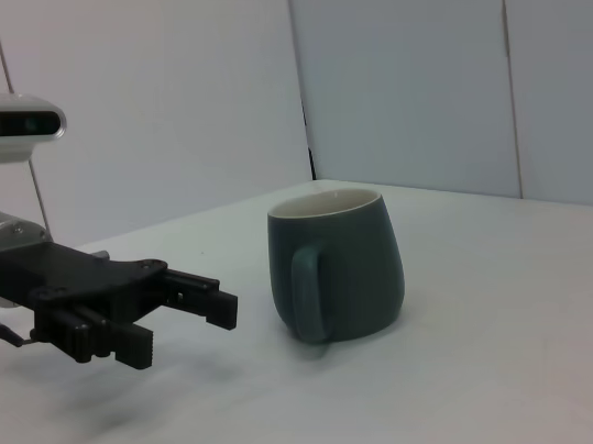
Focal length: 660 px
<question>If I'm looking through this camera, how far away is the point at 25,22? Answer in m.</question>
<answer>0.794 m</answer>
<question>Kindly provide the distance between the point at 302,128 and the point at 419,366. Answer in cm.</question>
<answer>68.0 cm</answer>
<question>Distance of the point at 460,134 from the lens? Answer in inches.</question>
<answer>30.7 in</answer>
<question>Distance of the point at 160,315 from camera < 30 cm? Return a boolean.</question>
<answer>False</answer>
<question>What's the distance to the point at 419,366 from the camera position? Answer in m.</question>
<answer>0.397 m</answer>
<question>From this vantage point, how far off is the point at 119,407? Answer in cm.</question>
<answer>40.7 cm</answer>
